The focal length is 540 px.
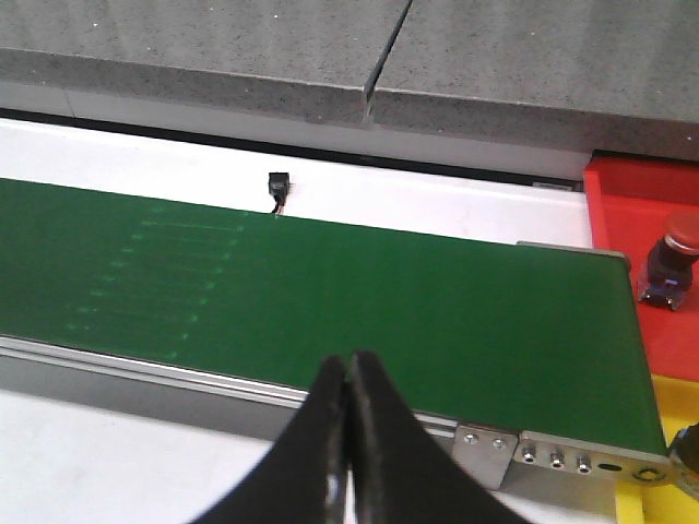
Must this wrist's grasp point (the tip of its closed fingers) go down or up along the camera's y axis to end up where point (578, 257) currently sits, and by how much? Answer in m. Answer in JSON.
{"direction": "up", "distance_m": 0.026}

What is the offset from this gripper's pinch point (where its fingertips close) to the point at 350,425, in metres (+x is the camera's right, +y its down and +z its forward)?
(-0.002, -0.002, -0.026)

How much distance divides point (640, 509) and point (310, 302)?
0.731 ft

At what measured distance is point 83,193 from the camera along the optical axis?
44.6 cm

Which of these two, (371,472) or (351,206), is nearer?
(371,472)

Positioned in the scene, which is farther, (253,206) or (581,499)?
(253,206)

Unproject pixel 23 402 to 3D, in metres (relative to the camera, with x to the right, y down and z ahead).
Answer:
(-0.232, 0.110, 0.390)

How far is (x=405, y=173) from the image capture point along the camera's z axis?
578 millimetres

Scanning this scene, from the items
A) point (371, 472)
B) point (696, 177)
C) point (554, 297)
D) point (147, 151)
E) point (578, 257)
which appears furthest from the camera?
point (147, 151)

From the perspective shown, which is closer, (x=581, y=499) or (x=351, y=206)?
(x=581, y=499)

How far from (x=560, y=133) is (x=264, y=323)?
335 mm

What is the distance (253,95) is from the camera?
1.810 ft

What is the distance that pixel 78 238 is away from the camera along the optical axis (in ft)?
1.34

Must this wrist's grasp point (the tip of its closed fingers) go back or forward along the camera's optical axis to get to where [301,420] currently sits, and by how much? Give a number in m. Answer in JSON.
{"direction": "back", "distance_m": 0.031}

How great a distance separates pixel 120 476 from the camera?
349mm

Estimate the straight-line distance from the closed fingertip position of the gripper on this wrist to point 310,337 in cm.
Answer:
22.4

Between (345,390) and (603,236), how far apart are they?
424mm

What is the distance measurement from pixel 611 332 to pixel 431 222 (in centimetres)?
21.4

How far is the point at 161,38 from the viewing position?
604 millimetres

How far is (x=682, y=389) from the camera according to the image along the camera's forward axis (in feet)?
1.18

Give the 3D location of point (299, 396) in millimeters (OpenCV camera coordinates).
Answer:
(-27, 86, 314)

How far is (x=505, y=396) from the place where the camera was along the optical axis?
0.31 m

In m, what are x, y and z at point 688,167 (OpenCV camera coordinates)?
(0.320, -0.076, 0.506)

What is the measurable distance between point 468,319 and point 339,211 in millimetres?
221

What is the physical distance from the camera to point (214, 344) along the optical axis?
1.101 ft

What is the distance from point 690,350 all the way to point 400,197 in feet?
0.92

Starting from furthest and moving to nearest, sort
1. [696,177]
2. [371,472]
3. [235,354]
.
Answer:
[696,177], [235,354], [371,472]
